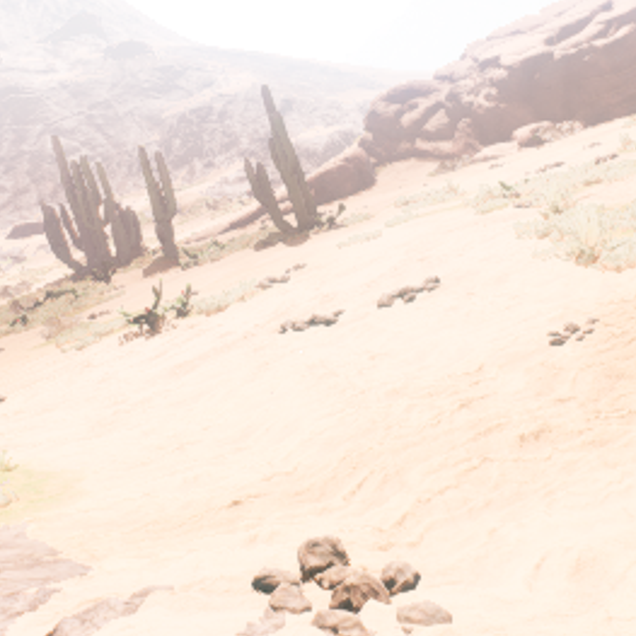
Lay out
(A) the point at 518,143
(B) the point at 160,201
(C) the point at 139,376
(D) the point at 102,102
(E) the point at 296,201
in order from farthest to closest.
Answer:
1. (D) the point at 102,102
2. (A) the point at 518,143
3. (B) the point at 160,201
4. (E) the point at 296,201
5. (C) the point at 139,376

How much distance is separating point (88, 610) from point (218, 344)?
6.27 metres

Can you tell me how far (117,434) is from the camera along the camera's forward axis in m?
6.20

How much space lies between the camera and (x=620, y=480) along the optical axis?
131 inches

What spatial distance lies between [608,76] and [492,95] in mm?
3951

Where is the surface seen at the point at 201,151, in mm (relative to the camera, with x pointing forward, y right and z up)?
(60052, -9298, 13543)

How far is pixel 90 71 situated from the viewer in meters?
72.3

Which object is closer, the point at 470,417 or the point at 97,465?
the point at 470,417

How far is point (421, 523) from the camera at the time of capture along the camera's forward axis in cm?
345

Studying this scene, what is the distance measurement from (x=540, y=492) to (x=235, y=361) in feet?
14.7

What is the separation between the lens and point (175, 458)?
5.33 meters

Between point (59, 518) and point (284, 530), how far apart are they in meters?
1.51

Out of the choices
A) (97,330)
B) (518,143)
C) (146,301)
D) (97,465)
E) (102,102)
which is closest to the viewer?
(97,465)

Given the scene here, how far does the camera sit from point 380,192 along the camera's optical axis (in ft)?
81.3

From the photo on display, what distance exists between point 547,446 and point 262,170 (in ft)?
53.3

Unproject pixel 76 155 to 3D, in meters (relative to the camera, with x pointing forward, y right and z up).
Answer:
(61.01, -19.72, 13.39)

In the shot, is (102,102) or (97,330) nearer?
(97,330)

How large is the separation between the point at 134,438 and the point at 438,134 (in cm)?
2500

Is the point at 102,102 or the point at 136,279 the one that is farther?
the point at 102,102

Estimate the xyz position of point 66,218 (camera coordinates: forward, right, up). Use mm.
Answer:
(31145, -10293, 4208)

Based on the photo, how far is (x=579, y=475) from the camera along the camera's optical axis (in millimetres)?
3498

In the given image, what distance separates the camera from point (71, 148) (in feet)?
202

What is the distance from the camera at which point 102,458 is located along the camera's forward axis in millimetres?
5646
